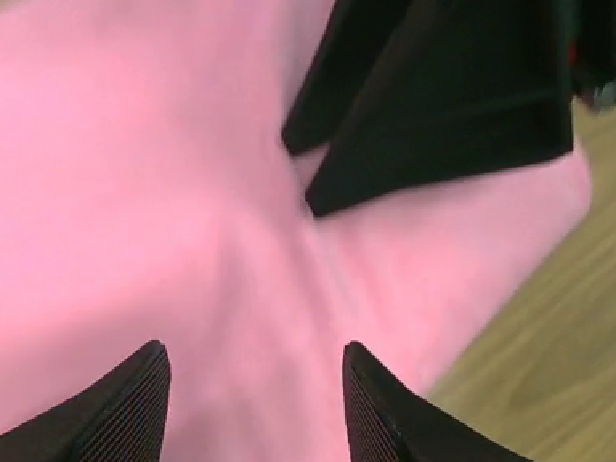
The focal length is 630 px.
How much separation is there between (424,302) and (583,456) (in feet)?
0.369

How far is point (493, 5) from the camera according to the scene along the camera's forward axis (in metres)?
0.167

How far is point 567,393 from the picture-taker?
11.50 inches

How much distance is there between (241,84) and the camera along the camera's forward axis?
24.8 cm

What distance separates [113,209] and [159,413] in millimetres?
102

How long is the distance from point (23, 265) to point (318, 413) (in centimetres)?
11.6

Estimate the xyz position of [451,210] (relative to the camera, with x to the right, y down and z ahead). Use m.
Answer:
(0.061, -0.008, 0.273)

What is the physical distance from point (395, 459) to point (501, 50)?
129mm

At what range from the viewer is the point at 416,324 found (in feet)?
0.844

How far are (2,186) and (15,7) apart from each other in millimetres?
68

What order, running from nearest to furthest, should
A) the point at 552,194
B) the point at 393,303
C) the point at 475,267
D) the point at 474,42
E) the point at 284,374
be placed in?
the point at 474,42
the point at 284,374
the point at 393,303
the point at 475,267
the point at 552,194

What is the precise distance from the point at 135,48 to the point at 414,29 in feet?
0.379

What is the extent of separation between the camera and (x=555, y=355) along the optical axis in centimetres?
29.4

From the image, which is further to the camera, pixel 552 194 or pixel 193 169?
pixel 552 194

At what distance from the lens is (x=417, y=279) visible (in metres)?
0.263

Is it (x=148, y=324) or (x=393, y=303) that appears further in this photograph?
(x=393, y=303)

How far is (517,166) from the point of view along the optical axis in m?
0.194

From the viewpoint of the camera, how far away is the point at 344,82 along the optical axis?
22.2 centimetres

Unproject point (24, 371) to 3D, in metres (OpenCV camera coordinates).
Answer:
(-0.090, 0.045, 0.193)

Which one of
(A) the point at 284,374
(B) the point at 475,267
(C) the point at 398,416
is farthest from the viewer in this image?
(B) the point at 475,267

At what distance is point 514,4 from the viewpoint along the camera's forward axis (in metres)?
0.167

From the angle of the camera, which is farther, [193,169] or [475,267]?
[475,267]

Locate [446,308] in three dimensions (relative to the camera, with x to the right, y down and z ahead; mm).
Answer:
(58, 33, 266)
